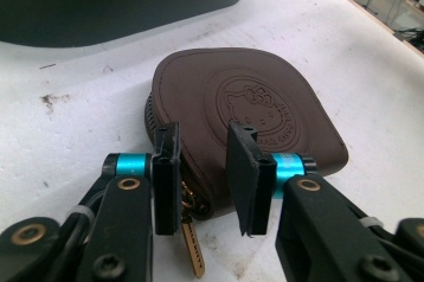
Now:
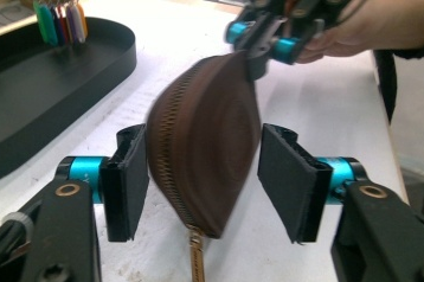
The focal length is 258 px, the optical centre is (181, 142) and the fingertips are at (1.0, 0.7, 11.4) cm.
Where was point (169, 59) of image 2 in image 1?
[276, 11]
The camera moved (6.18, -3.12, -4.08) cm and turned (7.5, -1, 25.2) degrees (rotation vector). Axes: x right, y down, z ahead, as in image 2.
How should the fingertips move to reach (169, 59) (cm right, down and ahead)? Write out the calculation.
Match in image 1: (276, 11)
Lens distortion: small
With the camera's turn undone = (276, 11) rotated by (-7.5, 1, -25.2) degrees = (221, 23)
Shift in x = 221 - 169 = 52 px
Pixels from centre = 221 - 181 = 40 px
Depth = (focal length × move right - pixels from centre × move ahead) / shift = (258 × 6.18 - 40 × (-4.08)) / 52 = (1594.44 - (-163.2)) / 52 = 1757.64 / 52 = 33.8 cm
Right of the camera = (x - centre x) × depth / focal length = (169 - 181) × 33.8 / 258 = -1.6 cm
Down from the camera = (y - centre y) × depth / focal length = (59 - 142) × 33.8 / 258 = -10.9 cm
Offset = (right, down, depth) - fingertips = (-1.6, -10.9, 33.8) - (1.0, 0.7, 11.4) = (-2.6, -11.6, 22.4) cm
Between the fingers? no
